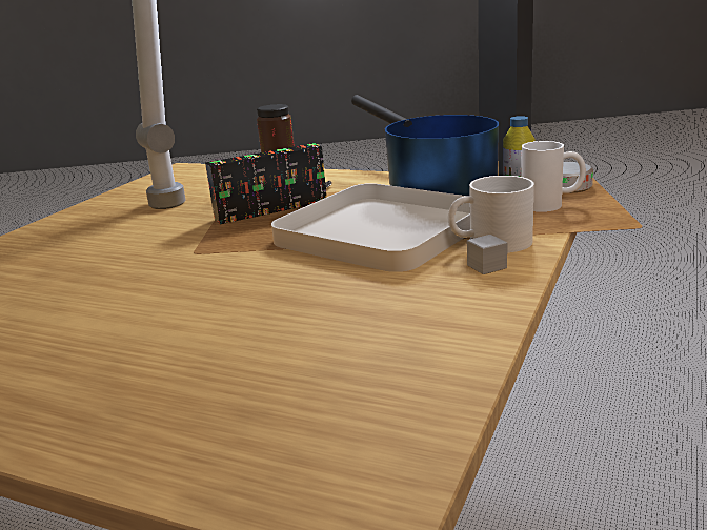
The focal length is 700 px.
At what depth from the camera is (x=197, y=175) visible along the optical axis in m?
1.515

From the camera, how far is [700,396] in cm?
174.0

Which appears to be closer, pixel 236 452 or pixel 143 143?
pixel 236 452

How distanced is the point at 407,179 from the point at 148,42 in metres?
0.500

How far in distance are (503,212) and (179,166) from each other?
2.922ft

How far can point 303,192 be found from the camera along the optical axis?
48.72 inches

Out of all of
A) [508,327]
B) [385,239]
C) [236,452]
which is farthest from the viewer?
[385,239]

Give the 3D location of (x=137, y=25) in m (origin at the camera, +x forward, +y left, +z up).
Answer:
(1.200, 0.367, 0.406)

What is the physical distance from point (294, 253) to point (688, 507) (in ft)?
3.209

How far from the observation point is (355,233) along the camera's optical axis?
108.7cm

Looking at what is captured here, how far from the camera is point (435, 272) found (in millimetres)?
934

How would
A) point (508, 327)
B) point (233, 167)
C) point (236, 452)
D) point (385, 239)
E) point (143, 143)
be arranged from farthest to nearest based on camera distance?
point (143, 143)
point (233, 167)
point (385, 239)
point (508, 327)
point (236, 452)

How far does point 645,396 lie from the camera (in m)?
1.759

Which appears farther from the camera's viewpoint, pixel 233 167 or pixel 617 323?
pixel 617 323

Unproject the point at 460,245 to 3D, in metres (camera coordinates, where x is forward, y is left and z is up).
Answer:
(1.018, -0.155, 0.028)

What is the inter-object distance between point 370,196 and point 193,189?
1.268 ft

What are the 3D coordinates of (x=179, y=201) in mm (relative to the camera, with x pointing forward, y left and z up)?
(1305, 322, 118)

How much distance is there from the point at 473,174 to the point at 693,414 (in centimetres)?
93.9

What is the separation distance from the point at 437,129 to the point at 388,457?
34.23 inches

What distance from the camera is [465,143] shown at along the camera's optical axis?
1.155 metres

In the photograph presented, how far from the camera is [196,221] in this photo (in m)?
1.217

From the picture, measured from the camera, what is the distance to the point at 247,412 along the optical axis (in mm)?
665

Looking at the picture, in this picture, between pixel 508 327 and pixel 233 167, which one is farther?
pixel 233 167
